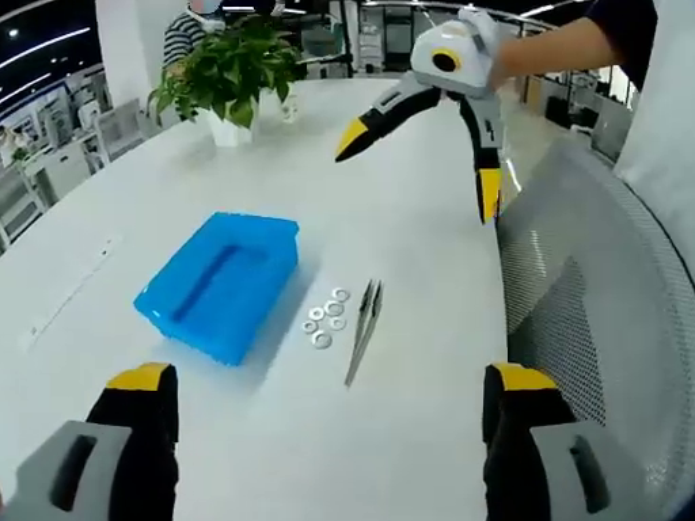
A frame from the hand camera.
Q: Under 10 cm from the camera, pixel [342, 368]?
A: nope
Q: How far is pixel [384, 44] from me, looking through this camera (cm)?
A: Its depth is about 443.0 cm.
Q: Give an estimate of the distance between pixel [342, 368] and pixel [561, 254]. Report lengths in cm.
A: It comes to 27.4 cm.
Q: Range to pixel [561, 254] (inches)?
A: I'd say 10.5 in.
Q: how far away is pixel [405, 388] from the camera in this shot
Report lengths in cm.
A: Somewhere near 22.3 cm.
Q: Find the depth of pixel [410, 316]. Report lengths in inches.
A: Looks like 10.9 in.
